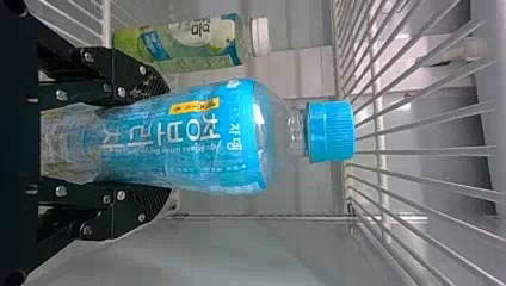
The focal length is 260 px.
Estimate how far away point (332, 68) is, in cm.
41.9
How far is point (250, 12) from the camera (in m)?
0.46
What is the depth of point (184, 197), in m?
0.45
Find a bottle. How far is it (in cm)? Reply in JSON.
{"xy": [204, 44], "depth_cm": 27.4}
